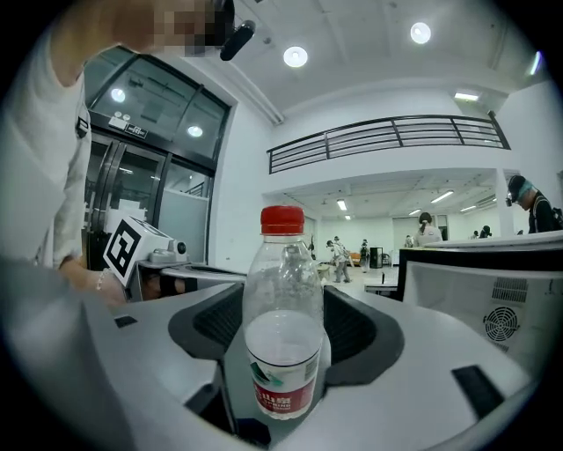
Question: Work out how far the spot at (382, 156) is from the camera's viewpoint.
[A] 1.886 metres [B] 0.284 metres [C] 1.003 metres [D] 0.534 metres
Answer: A

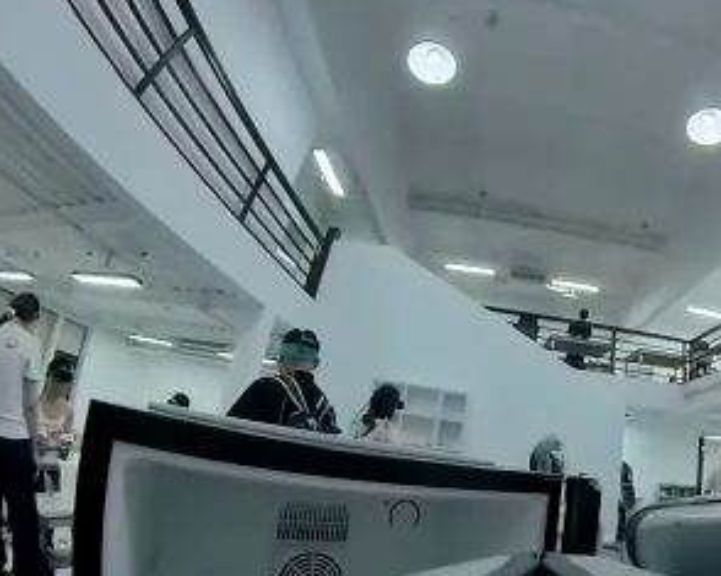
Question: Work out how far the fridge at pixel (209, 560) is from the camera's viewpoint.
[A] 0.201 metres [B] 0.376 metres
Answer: B

